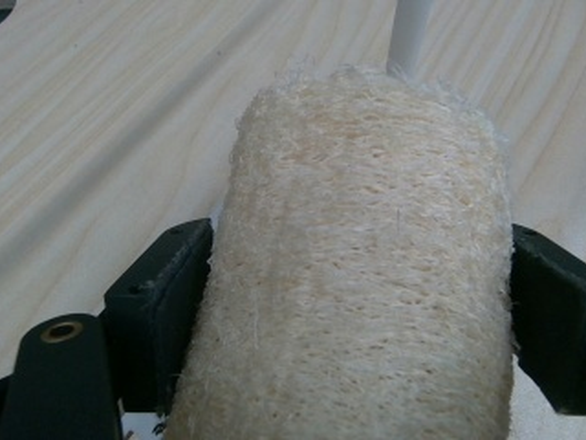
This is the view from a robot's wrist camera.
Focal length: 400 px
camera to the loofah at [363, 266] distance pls I'd say 0.062 meters.
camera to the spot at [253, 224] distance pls I'd say 0.071 meters.
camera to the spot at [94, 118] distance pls I'd say 0.169 meters.
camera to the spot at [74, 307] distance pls I'd say 0.133 meters.
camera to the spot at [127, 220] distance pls I'd say 0.146 meters.
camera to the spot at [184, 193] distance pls I'd say 0.150 meters.
